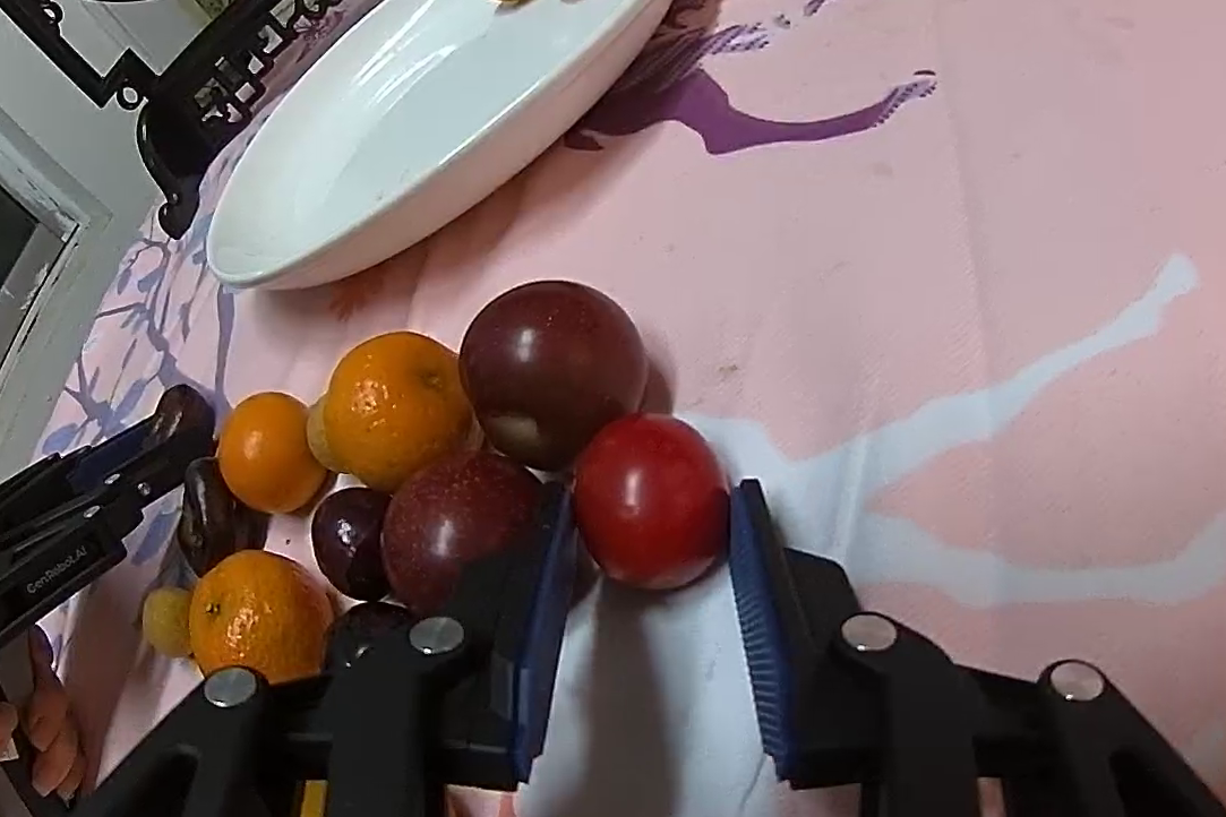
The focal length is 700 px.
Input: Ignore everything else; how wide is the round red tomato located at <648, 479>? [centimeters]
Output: 2.7
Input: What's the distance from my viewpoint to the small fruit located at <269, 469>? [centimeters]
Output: 17.7
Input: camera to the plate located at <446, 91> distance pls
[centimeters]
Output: 29.4
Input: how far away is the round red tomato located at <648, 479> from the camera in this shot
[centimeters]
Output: 11.5
